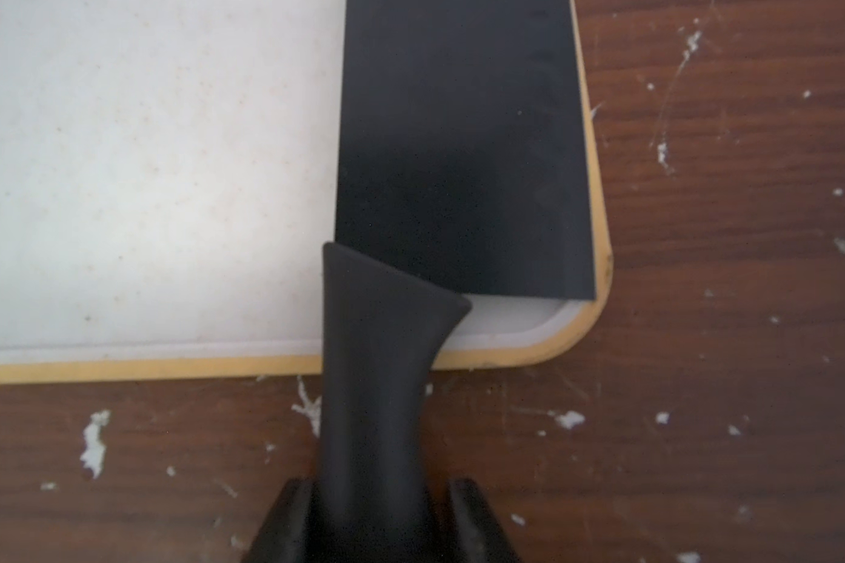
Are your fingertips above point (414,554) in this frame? Yes.
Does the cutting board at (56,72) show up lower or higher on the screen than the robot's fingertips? The cutting board at (56,72) is higher in the picture.
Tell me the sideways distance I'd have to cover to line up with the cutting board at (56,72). Just about 96 mm to the left.
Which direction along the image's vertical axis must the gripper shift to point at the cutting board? Up, in the image.
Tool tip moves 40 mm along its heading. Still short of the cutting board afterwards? Yes
